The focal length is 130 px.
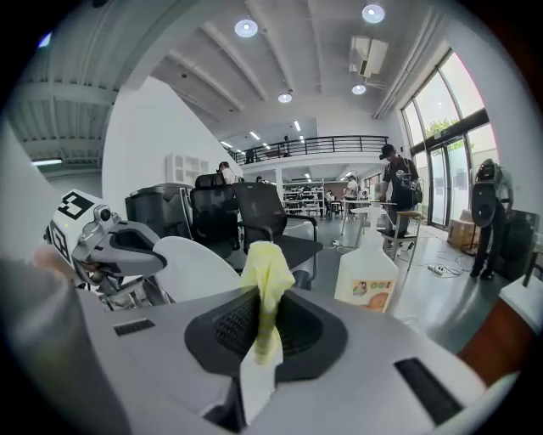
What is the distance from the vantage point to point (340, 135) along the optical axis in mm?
4531

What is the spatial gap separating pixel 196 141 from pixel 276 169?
376.7 cm

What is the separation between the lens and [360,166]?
491.2cm

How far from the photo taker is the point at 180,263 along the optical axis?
0.372 feet

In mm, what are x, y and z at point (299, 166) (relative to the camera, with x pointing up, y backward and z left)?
(2498, -5473, -1279)

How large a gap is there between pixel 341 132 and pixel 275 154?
3188 mm

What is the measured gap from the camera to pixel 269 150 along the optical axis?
18.965 ft

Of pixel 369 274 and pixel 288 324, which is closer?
pixel 288 324

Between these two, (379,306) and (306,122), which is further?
(306,122)

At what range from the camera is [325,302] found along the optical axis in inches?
2.78

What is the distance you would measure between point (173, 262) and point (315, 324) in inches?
5.63

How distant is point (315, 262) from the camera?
42.24 inches

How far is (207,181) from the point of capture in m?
1.296

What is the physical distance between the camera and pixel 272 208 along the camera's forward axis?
1.176 meters

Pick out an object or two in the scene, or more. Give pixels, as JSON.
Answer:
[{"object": "yellow cloth", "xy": [265, 276]}, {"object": "white plate", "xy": [198, 269]}]

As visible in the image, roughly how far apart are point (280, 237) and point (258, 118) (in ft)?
21.180

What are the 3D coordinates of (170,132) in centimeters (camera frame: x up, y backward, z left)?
(180.5, -186.9, 206.1)

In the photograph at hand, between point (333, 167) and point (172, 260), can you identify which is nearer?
point (172, 260)
